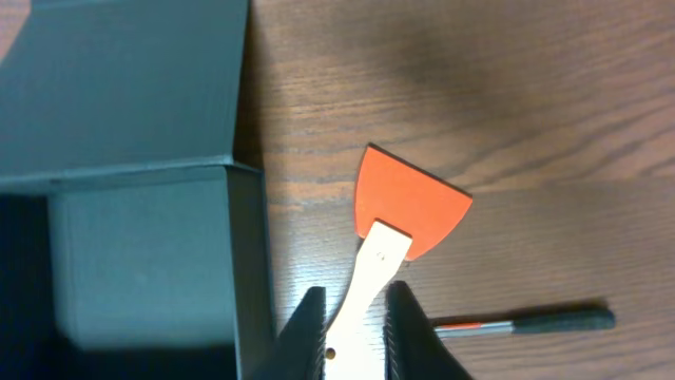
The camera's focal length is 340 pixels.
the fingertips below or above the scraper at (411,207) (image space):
below
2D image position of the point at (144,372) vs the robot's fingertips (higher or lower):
lower
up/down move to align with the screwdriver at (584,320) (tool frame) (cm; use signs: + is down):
+14.1
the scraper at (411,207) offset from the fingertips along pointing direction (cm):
18.0
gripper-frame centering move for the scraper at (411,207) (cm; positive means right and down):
+6.3, +6.1
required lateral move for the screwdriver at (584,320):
right
